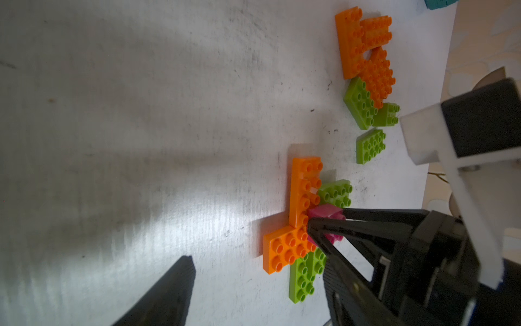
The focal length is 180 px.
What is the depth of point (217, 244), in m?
0.147
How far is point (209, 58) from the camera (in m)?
0.123
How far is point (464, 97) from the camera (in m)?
0.094
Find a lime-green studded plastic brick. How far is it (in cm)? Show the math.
Position in the image: (359, 102)
Opposite edges: (350, 83), (371, 125)
Apparent size = sqrt((371 - 350)**2 + (125 - 83)**2) = 47 px
Actual size ~ 6.2 cm
Distance = focal length * actual size / apparent size = 180 * 6.2 / 47 = 23.7 cm
